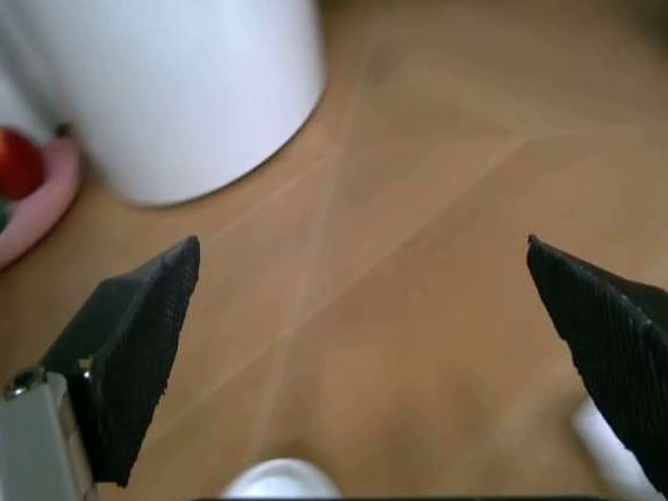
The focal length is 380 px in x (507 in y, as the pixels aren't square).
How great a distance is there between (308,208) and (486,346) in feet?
0.677

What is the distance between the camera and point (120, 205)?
49.3cm

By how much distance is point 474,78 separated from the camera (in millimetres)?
465

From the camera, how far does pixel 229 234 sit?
0.417 meters

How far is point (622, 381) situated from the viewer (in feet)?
0.286

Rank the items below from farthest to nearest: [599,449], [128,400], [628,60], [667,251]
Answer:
[628,60], [667,251], [599,449], [128,400]

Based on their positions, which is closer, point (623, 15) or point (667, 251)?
point (667, 251)

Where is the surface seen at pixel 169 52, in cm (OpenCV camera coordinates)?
(-16.1, -14.6, 36.5)

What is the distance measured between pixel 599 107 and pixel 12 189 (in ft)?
2.465

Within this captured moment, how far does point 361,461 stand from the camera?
26.1 centimetres

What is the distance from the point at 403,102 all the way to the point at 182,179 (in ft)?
0.905

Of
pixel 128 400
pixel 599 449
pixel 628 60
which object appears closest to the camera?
pixel 128 400

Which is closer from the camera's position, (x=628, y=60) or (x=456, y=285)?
(x=456, y=285)

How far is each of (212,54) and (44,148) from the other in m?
0.384

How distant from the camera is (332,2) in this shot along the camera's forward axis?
69.3 centimetres

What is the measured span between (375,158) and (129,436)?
37.6cm

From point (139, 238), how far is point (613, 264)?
0.473m

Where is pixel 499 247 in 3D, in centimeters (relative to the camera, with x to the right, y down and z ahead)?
(14.0, -0.2, 32.8)

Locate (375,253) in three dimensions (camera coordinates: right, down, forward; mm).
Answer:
(38, 2, 357)

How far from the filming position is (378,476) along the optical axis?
0.254 m

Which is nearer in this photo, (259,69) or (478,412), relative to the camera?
(478,412)

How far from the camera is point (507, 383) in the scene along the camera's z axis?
0.267 metres

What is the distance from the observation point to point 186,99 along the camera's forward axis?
39.3cm
